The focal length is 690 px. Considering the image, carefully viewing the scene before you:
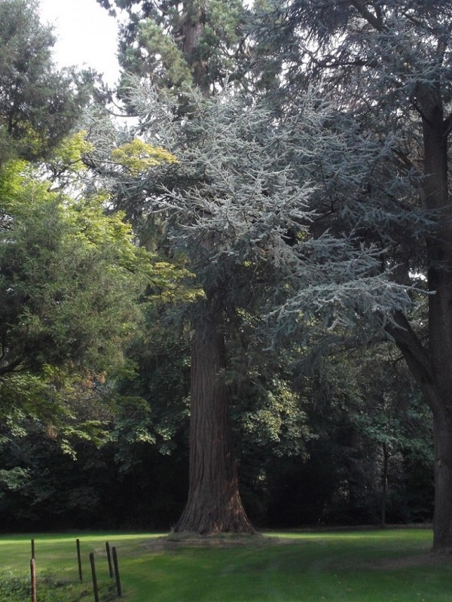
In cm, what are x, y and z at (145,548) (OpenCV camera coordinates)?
(-200, 618, 1734)

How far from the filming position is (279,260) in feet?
41.7

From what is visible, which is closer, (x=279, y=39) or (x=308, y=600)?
(x=308, y=600)

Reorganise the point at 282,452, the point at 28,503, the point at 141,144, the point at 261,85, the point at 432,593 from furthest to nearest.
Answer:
the point at 28,503 > the point at 282,452 > the point at 261,85 > the point at 141,144 > the point at 432,593

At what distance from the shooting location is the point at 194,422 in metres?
19.1

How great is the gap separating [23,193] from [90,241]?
1.84 metres

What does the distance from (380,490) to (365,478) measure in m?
0.77

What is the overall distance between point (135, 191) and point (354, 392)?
11158 millimetres

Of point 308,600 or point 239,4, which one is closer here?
point 308,600

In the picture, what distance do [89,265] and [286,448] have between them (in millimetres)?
13846

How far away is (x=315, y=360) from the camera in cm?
1471

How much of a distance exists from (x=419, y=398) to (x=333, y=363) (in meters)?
6.45

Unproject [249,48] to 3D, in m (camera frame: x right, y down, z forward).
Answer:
(0.70, -7.50, 20.59)

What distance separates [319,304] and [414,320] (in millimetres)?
8874

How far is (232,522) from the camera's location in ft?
59.4

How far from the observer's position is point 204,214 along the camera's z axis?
45.7 feet

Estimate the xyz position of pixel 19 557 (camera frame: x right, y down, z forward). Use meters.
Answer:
(-5.33, 6.63, 17.89)

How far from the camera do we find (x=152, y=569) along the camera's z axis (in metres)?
14.1

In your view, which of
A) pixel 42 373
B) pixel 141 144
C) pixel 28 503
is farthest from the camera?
pixel 28 503

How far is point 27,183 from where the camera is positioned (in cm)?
1297

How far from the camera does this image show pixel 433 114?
15273mm

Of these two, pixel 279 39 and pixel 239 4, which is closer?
pixel 279 39

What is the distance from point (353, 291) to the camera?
11180 mm
